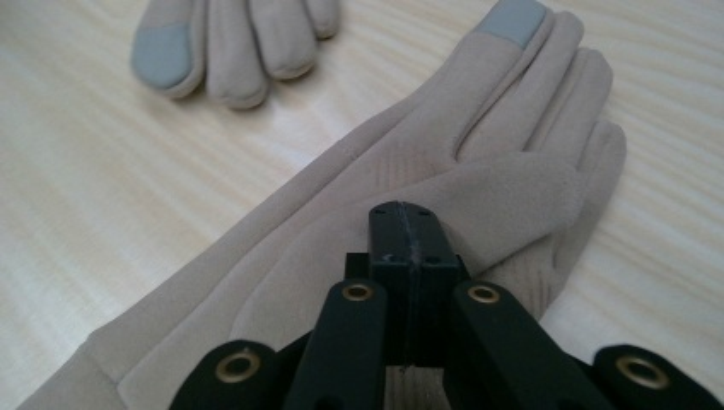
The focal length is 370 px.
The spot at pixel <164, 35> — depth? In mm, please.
~138 millimetres.

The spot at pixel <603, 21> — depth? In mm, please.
~161 millimetres.

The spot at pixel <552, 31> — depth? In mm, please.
~141 millimetres.

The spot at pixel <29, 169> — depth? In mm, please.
~139 millimetres.

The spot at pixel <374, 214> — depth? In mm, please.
~93 millimetres.

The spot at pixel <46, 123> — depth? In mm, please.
~148 millimetres.

